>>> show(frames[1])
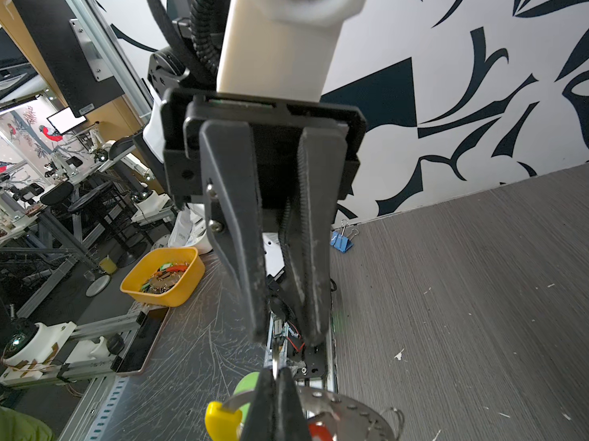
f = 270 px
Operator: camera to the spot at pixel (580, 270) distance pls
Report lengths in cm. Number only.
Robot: 43.6
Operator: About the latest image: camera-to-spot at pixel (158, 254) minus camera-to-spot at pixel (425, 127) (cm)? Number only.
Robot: 19.1
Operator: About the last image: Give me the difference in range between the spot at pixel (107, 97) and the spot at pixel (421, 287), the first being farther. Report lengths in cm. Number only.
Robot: 14.0
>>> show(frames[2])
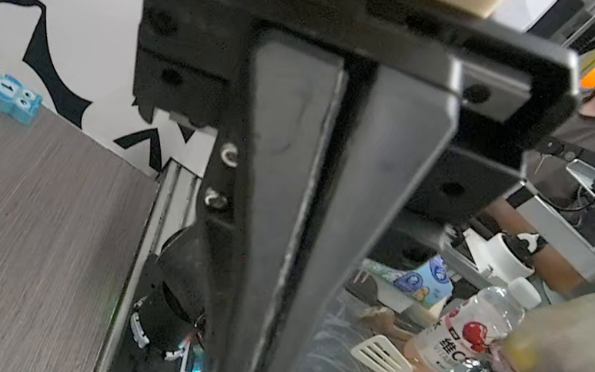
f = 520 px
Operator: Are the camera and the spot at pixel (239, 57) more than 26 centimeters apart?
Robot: No
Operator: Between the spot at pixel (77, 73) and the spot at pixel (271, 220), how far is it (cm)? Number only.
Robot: 69.9
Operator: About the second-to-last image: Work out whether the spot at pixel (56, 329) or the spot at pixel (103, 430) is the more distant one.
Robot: spot at pixel (56, 329)
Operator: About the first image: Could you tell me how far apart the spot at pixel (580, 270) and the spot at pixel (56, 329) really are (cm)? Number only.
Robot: 116.6
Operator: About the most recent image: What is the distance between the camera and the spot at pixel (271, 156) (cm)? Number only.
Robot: 10.4
